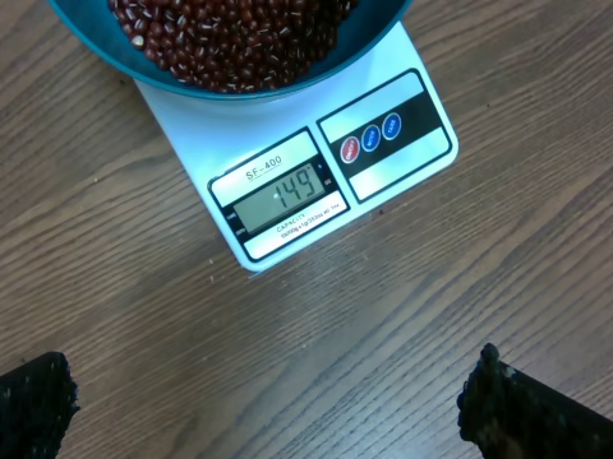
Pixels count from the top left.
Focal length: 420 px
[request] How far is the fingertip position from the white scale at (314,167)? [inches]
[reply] roughly 6.5 inches
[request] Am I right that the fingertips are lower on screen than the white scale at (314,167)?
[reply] yes
